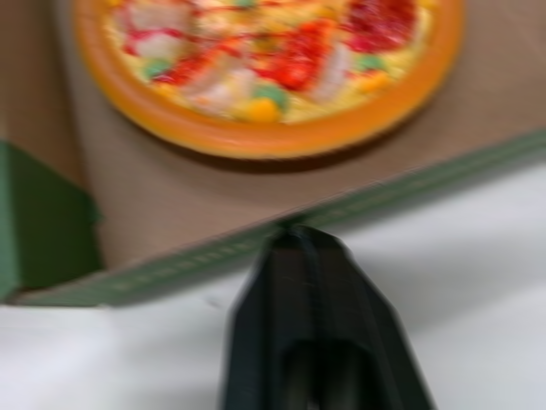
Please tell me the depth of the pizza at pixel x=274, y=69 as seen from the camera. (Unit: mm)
130 mm

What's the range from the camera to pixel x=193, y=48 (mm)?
134 mm

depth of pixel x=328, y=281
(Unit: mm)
67 mm

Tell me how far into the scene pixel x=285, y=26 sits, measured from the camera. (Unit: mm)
135 mm

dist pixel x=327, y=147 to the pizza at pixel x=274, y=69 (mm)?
39 mm

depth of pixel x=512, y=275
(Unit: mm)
127 mm

